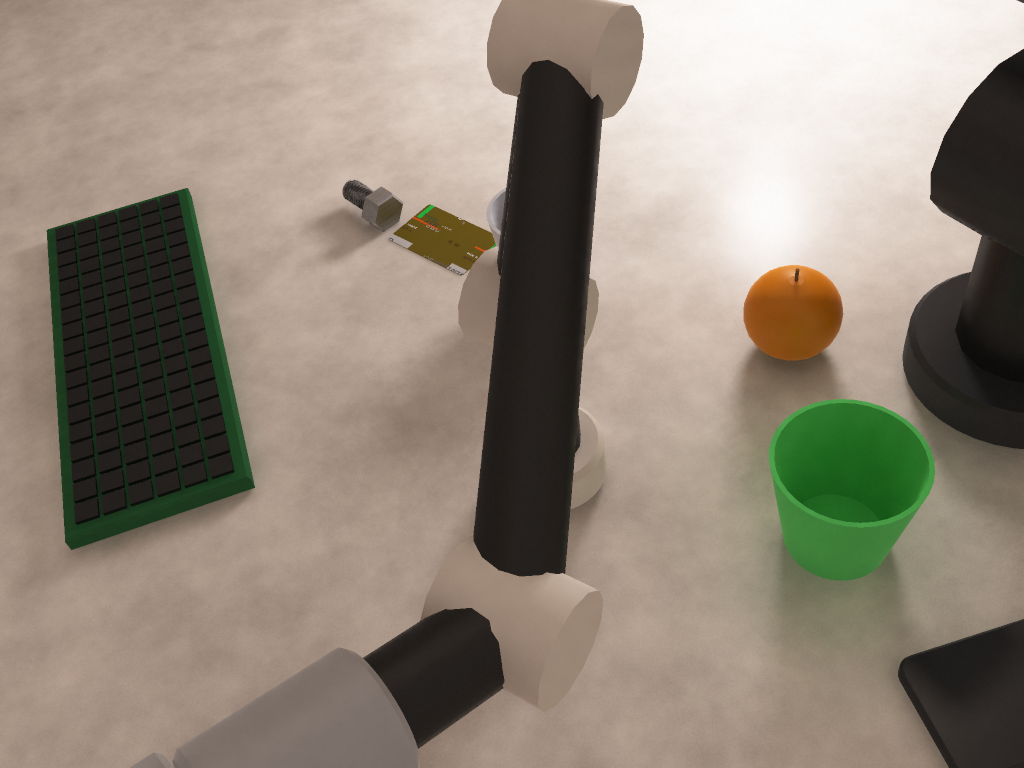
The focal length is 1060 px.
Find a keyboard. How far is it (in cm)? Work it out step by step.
Pixel: (140, 371)
Edge pixels: (56, 384), (224, 348)
Span in the image = √((224 − 56)² + (384 − 348)²) = 172 px
Actual span ≈ 13.2 cm
Depth = focal length × actual span / span in the image = 1060 × 13.2 / 172 = 81.3 cm
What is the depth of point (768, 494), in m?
0.693
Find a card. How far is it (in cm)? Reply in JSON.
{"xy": [444, 239], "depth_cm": 89.8}
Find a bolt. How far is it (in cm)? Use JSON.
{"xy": [374, 204], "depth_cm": 89.3}
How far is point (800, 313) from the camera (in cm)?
72.0
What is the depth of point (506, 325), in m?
0.488
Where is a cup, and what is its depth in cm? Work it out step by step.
Pixel: (847, 484)
Edge pixels: (789, 553), (888, 409)
Span in the image = √((888 − 789)² + (553 − 409)²) = 175 px
Actual span ≈ 10.5 cm
Depth = focal length × actual span / span in the image = 1060 × 10.5 / 175 = 63.6 cm
